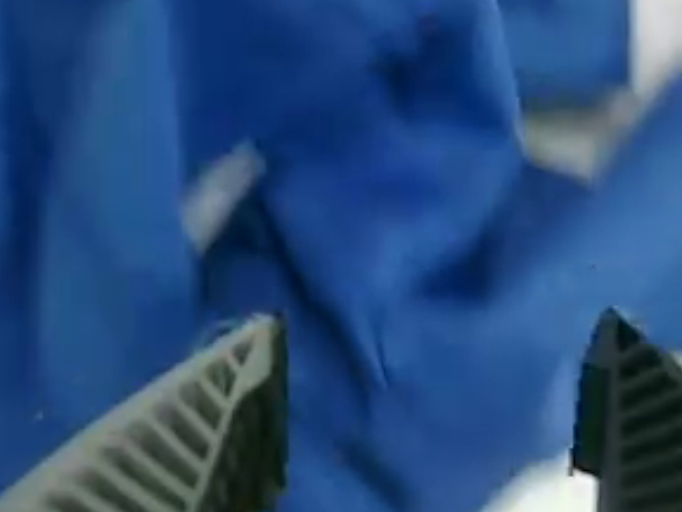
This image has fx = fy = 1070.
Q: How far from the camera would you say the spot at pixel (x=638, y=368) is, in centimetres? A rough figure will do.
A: Estimated at 12 cm.
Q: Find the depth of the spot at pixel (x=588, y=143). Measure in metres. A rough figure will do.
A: Close to 0.20 m.
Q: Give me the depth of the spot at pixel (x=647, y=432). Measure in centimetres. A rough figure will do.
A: About 11 cm.
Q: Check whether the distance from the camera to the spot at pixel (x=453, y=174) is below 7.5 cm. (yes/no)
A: no
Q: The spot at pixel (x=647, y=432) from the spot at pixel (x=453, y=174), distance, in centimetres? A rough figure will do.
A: Roughly 8 cm.
